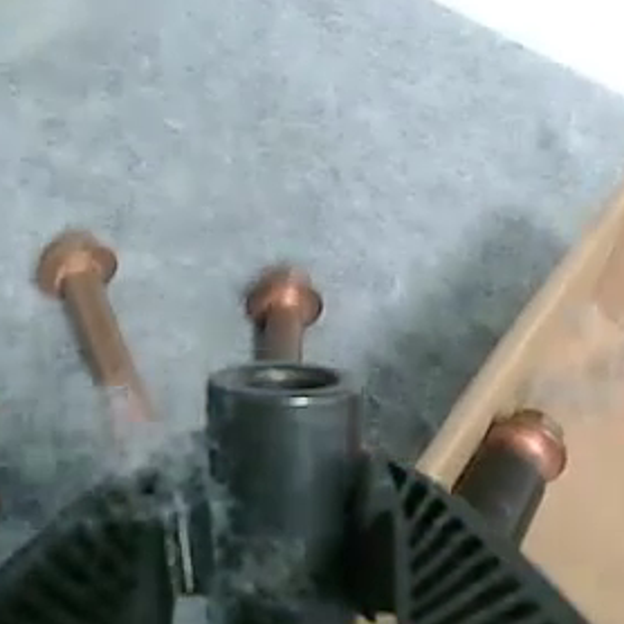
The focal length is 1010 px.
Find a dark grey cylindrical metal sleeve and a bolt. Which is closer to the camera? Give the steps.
Dark grey cylindrical metal sleeve: pixel (286, 447), depth ≈ 10.7 cm
Bolt: pixel (75, 272), depth ≈ 26.4 cm
Compare the depths: 10.7 < 26.4
Closer: dark grey cylindrical metal sleeve
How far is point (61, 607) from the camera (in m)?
0.094
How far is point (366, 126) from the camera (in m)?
0.385
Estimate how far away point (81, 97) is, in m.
0.345
